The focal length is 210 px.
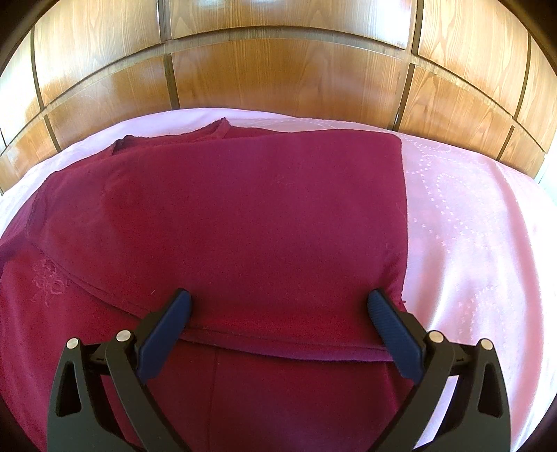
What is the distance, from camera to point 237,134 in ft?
0.624

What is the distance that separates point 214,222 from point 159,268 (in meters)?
0.043

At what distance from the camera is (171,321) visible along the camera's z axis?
0.083 metres

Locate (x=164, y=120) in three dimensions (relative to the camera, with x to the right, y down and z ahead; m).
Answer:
(-0.175, -0.174, 0.268)

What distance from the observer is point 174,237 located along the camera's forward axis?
0.118m

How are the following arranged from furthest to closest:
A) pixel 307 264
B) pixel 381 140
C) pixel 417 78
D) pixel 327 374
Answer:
pixel 417 78 → pixel 381 140 → pixel 307 264 → pixel 327 374

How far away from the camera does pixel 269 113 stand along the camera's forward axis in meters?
0.302

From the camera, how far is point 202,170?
133 millimetres

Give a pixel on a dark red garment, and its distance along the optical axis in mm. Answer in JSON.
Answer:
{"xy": [244, 216], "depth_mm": 122}

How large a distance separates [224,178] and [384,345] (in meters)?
0.133

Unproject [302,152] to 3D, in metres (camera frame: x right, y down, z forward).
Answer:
(0.017, -0.054, 0.138)

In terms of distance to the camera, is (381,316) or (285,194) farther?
(285,194)

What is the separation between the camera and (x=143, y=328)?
0.226 feet

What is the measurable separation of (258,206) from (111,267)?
0.107 m

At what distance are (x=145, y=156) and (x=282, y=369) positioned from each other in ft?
0.568

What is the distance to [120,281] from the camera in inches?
4.22

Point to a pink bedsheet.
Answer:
(470,243)

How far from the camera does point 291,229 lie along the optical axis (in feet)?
0.385

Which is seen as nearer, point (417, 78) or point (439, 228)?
point (439, 228)
